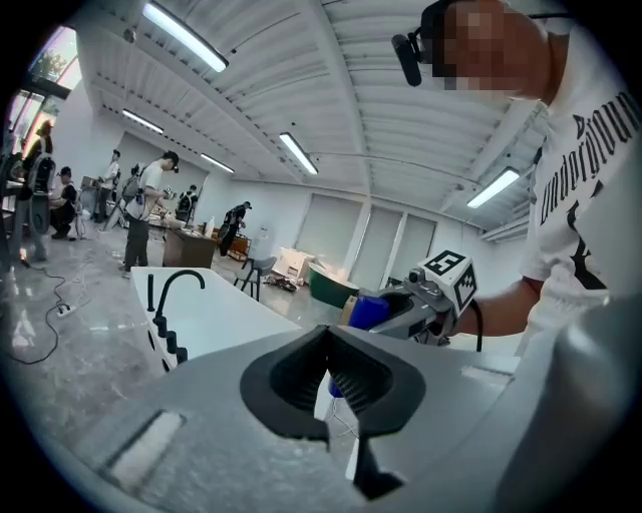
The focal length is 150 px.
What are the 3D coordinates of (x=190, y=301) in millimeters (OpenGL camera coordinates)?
(-867, -312, -787)

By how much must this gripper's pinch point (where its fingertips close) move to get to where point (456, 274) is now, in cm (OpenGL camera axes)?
(17.7, 2.5, -5.7)

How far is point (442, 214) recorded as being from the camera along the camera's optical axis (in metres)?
3.09

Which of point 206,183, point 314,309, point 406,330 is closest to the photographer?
point 406,330

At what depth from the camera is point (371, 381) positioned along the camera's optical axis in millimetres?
64

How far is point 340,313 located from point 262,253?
305.6cm

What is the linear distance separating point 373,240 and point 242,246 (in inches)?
155.17

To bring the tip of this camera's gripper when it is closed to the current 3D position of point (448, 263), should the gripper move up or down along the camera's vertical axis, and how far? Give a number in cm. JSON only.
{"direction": "up", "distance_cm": 3.9}

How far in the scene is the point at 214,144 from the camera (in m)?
3.12

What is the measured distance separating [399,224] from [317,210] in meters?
2.30

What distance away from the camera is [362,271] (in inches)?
150.74

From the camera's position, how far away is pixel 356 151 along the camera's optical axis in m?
2.15

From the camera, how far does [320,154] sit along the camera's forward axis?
102.55 inches

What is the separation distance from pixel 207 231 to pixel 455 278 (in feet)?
8.68

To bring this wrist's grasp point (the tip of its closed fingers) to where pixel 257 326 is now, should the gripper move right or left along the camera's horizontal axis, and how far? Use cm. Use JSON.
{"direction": "left", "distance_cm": 42.1}

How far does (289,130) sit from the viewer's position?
229.4 centimetres

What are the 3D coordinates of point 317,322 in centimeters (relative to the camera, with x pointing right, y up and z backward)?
(-7.7, -115.1, -241.1)

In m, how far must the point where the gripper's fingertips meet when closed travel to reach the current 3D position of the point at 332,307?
3.34

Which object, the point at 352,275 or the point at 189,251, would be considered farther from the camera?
the point at 352,275

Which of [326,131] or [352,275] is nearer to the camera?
[326,131]

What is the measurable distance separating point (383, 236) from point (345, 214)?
3.879 ft

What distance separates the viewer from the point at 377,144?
2036 millimetres

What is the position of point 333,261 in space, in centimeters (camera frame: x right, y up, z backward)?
(31.3, -19.8, -411.2)

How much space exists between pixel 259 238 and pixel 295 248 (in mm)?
1235

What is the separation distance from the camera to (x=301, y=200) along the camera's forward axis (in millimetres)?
4381

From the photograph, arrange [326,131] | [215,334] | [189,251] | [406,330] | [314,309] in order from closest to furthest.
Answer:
[406,330] < [215,334] < [189,251] < [326,131] < [314,309]

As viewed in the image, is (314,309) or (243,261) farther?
(243,261)
